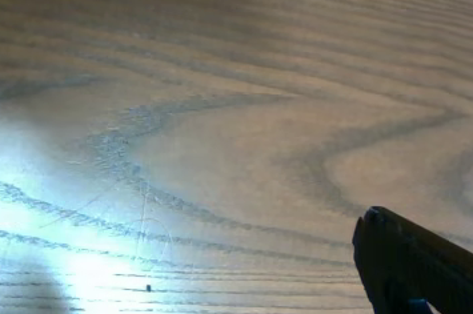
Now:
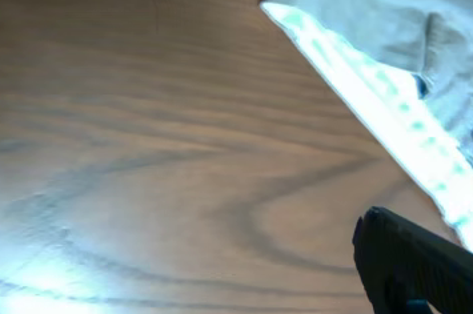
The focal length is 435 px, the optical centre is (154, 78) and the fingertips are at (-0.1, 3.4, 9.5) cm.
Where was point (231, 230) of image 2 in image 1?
[303, 180]
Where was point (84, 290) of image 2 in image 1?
[154, 227]
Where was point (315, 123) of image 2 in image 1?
[397, 73]
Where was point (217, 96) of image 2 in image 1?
[294, 40]
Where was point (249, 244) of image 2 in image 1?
[322, 195]
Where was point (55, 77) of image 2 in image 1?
[127, 14]
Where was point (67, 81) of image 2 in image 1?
[138, 18]
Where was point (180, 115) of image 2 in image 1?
[254, 57]
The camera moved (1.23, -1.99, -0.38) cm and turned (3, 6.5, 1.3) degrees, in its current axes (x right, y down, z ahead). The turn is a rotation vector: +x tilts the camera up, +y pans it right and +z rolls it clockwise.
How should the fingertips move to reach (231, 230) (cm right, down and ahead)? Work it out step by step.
In image 1: (303, 180)
Lens distortion: small
Without the rotation = (303, 180) rotated by (-3, -6.5, -1.3) degrees = (254, 198)
Shift in y = 198 - 230 = -32 px
Pixels from centre = 198 - 78 = 120 px
Depth = (focal length × move down - pixels from centre × move ahead) / shift = (435 × (-1.99) - 120 × (-0.38)) / (-32) = (-865.65 - (-45.6)) / (-32) = -820.05 / (-32) = 25.6 cm
Right of the camera = (x - centre x) × depth / focal length = (231 - 154) × 25.6 / 435 = 4.5 cm
Down from the camera = (y - centre y) × depth / focal length = (230 - 78) × 25.6 / 435 = 8.9 cm
Offset = (right, down, depth) - fingertips = (4.5, 8.9, 25.6) - (-0.1, 3.4, 9.5) = (4.6, 5.5, 16.1) cm
Between the fingers? no
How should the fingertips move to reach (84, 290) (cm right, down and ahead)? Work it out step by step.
In image 1: (154, 227)
Lens distortion: small
Without the rotation = (154, 227) rotated by (-3, -6.5, -1.3) degrees = (108, 254)
Shift in y = 254 - 290 = -36 px
Pixels from centre = 254 - 78 = 176 px
Depth = (focal length × move down - pixels from centre × move ahead) / shift = (435 × (-1.99) - 176 × (-0.38)) / (-36) = (-865.65 - (-66.88)) / (-36) = -798.77 / (-36) = 22.2 cm
Right of the camera = (x - centre x) × depth / focal length = (84 - 154) × 22.2 / 435 = -3.6 cm
Down from the camera = (y - centre y) × depth / focal length = (290 - 78) × 22.2 / 435 = 10.8 cm
Offset = (right, down, depth) - fingertips = (-3.6, 10.8, 22.2) - (-0.1, 3.4, 9.5) = (-3.5, 7.4, 12.7) cm
Between the fingers? no
